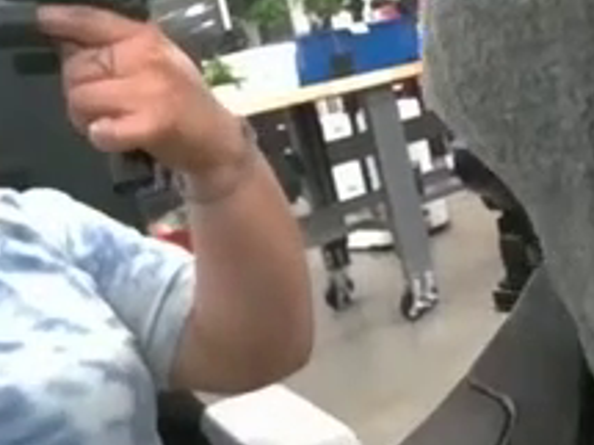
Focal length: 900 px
(1) Camera distance of point 349,388 (centimeters)? Number only.
Solution: 304.1
(2) Camera distance of point 31,371 (centimeters)? Number only.
Solution: 71.2
(3) Camera distance of point 34,404 (centimeters)? Number only.
Solution: 70.2
(4) Camera distance of point 1,355 (centimeters)? Number only.
Solution: 71.3
(5) Camera distance of point 87,299 (centimeters)? Number only.
Solution: 77.0
(6) Camera distance of point 277,418 (centimeters)? Number only.
Solution: 92.8
(7) Does point 410,78 lie beyond 200 cm of the camera? Return a boolean.
Solution: true
